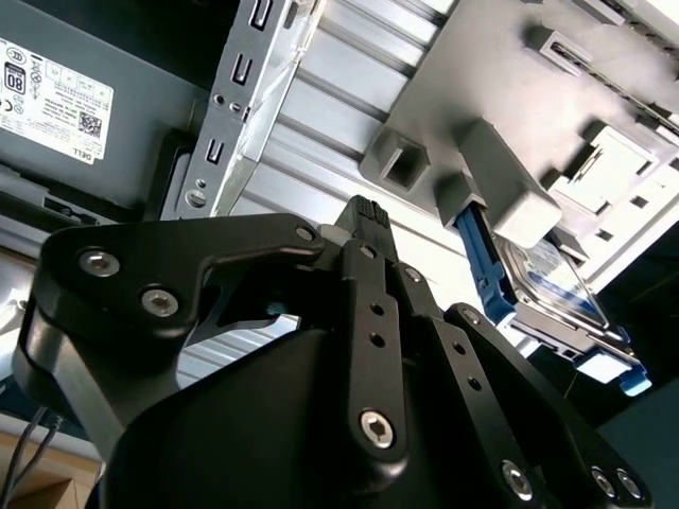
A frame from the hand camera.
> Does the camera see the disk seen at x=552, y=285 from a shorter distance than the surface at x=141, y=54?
No.
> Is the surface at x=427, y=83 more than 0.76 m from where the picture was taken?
No.
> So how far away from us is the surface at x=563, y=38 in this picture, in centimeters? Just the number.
27.6
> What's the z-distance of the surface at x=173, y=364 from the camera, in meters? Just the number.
0.074
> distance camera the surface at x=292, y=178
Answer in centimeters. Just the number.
37.7
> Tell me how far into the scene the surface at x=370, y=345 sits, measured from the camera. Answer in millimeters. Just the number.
83
